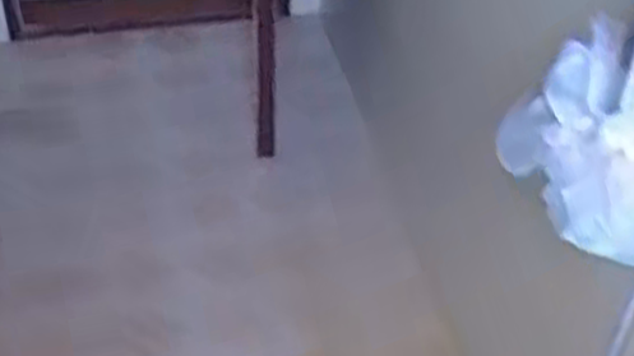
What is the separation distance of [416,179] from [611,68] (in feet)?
3.26

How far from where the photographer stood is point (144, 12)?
230.0 cm

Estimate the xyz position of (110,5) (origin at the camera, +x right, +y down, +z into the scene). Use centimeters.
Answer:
(-47.2, -39.4, 229.0)

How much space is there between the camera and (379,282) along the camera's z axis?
1731 millimetres

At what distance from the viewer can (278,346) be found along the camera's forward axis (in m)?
1.75

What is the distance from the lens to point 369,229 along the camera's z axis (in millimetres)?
1758

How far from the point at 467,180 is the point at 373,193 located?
221 millimetres

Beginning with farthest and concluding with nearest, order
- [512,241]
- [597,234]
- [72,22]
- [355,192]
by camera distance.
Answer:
1. [72,22]
2. [355,192]
3. [512,241]
4. [597,234]

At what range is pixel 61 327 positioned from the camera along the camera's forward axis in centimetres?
179.2

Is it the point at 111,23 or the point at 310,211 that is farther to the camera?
the point at 111,23

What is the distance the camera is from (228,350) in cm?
174.4

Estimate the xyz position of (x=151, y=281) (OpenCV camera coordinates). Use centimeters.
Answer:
(-31.0, 19.4, 186.4)

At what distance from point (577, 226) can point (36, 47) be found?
70.84 inches

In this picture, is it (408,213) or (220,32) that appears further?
(220,32)

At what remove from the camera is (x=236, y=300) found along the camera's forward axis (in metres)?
1.81

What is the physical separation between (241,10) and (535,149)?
162.3cm

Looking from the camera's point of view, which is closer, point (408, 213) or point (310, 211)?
point (408, 213)

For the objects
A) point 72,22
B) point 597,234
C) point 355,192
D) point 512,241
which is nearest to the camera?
point 597,234

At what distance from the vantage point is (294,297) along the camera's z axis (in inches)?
70.37

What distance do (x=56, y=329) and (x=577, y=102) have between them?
4.197ft

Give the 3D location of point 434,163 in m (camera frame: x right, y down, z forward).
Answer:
(0.198, -0.024, 1.656)

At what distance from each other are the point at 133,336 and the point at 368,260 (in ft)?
1.44

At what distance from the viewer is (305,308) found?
1.77 metres
